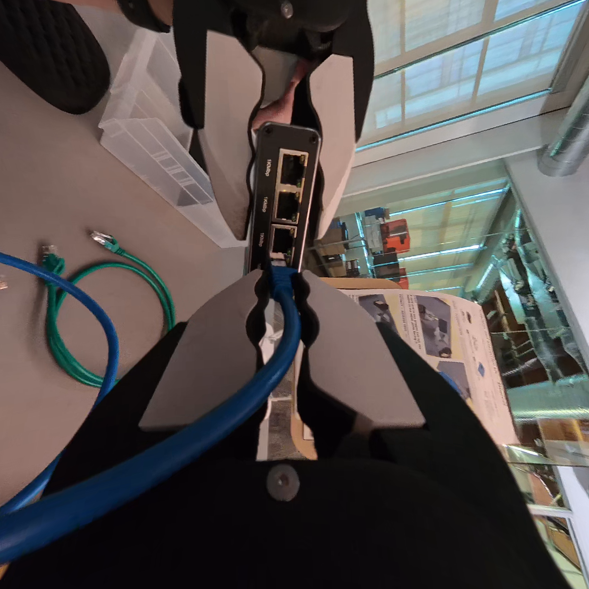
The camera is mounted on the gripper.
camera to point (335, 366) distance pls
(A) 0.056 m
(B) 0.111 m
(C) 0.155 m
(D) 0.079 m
D
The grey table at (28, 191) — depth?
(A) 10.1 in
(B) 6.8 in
A
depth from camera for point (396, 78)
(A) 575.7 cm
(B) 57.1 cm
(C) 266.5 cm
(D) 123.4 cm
C
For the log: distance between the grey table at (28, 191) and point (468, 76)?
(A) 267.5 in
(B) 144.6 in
B
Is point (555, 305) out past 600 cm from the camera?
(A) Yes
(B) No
B
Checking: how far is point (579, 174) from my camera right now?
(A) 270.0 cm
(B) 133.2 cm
A
